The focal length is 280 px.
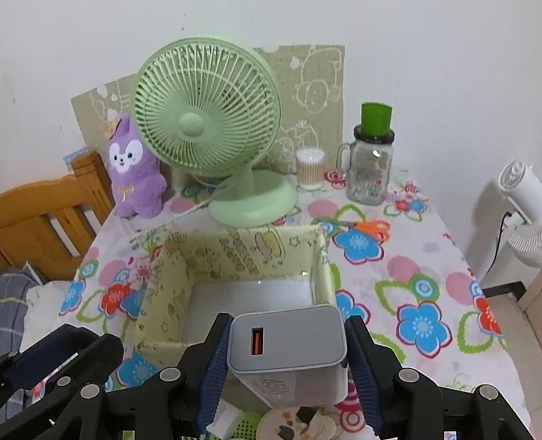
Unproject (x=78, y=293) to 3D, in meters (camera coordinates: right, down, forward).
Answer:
(-0.354, 0.122, 0.407)

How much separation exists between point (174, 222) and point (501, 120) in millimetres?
823

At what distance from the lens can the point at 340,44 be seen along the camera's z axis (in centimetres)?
44.8

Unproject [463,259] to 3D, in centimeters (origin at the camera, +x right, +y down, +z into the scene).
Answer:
(31.7, 5.8, 37.8)

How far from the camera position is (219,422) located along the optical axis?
0.216 meters

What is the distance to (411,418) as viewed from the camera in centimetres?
4.9

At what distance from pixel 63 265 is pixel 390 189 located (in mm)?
1017

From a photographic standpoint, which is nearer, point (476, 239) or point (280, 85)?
point (280, 85)

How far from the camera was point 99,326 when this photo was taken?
353 mm

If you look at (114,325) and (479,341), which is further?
(114,325)

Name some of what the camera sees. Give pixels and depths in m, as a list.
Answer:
- floral tabletop (423,285): 0.351 m
- grey USB charger (288,351): 0.094 m

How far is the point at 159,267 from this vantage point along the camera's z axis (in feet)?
0.998

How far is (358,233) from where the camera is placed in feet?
1.474

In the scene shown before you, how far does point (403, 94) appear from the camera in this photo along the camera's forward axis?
0.503 metres

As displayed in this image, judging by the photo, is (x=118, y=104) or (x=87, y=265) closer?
(x=87, y=265)

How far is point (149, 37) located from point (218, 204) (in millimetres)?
378

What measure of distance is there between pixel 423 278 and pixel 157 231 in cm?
47.9

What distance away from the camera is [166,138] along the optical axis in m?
0.357
